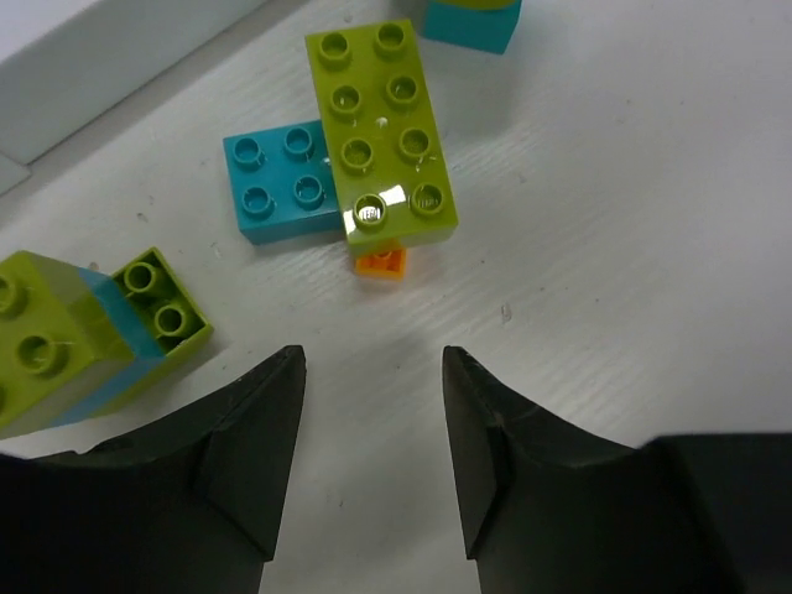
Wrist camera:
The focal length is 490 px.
[request] If y increases upward from the bottom of the image, is the y of the lime brick at (373, 93) minus the y of the small orange lego at (389, 265) positive or negative?
[reply] positive
[request] If you slide a sheet of paper down over the printed photo from its top edge, which of the lime brick at (373, 93) or the small orange lego at (389, 265) gets hidden first?
[reply] the lime brick
